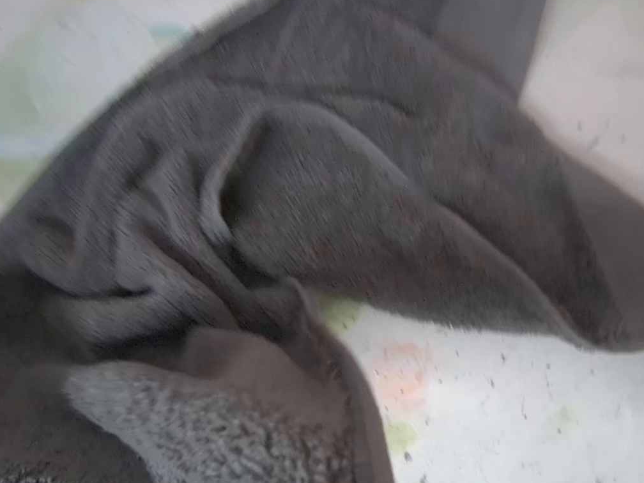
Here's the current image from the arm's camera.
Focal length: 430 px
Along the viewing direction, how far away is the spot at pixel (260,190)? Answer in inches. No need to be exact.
12
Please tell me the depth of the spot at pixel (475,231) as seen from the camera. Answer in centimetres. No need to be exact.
26
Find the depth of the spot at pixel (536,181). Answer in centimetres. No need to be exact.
26
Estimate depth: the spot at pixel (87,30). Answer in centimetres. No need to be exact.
46
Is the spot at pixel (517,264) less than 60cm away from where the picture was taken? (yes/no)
Yes.
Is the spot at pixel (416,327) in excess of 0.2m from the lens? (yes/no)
Yes.
